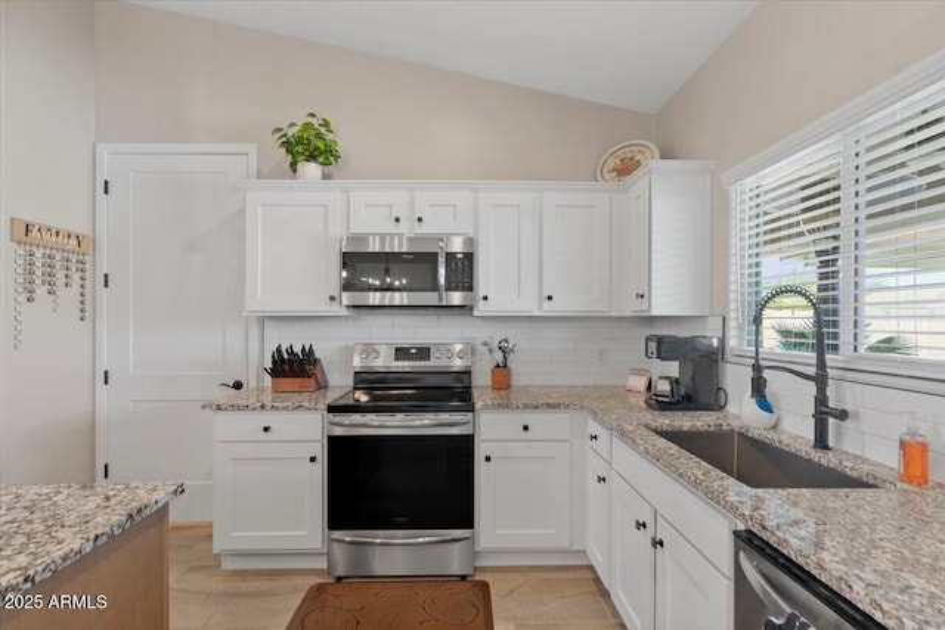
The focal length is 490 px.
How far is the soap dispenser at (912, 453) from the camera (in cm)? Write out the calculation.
Edges: (913, 427), (914, 486)
Actual size ≈ 15.4 cm
Size in the image = √((914 − 913)² + (486 − 427)²) = 59 px
Distance from the camera = focal length × actual size ÷ size in the image = 490 × 15.4 ÷ 59 = 127.9 cm
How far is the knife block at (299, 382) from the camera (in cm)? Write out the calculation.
Edges: (273, 392), (325, 371)
Actual size ≈ 33.5 cm
Size in the image = √((325 − 273)² + (392 − 371)²) = 56 px
Distance from the camera = focal length × actual size ÷ size in the image = 490 × 33.5 ÷ 56 = 293.1 cm
